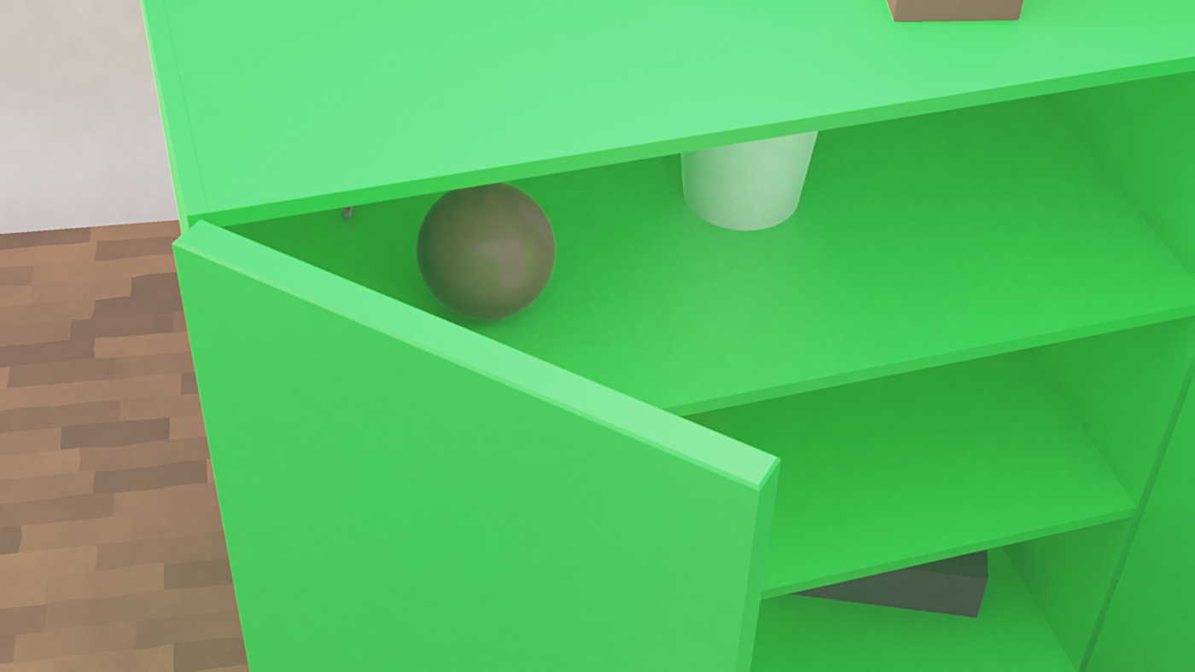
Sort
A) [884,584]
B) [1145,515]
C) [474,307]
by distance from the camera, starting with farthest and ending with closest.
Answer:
[884,584], [1145,515], [474,307]

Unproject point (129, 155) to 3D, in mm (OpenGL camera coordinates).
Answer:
(-337, 130, -1262)

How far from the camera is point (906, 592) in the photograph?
3.093 feet

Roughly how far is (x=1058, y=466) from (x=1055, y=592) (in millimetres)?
110

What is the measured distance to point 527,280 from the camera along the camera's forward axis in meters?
0.69

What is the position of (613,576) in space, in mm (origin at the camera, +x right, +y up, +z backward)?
(5, -74, -541)

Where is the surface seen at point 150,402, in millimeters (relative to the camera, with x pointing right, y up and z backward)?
(-270, -40, -1060)

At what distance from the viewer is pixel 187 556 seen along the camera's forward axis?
0.97 metres

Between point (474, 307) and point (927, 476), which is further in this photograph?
point (927, 476)

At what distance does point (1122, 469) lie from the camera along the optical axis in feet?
2.76

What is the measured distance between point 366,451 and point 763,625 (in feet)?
1.40

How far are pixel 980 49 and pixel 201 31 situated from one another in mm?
284

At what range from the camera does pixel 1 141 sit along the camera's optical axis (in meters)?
1.24

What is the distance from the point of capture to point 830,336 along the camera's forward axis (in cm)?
72.1

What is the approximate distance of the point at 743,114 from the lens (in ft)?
1.99

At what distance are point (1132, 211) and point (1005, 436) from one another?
0.451 ft

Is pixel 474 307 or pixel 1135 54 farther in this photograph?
pixel 474 307

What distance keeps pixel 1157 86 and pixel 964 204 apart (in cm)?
9.6

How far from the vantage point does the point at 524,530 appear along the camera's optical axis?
21.64 inches

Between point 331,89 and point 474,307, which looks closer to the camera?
point 331,89

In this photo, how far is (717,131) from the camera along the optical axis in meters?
0.60

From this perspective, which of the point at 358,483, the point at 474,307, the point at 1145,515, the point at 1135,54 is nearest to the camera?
the point at 358,483

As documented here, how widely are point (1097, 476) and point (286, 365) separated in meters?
0.45
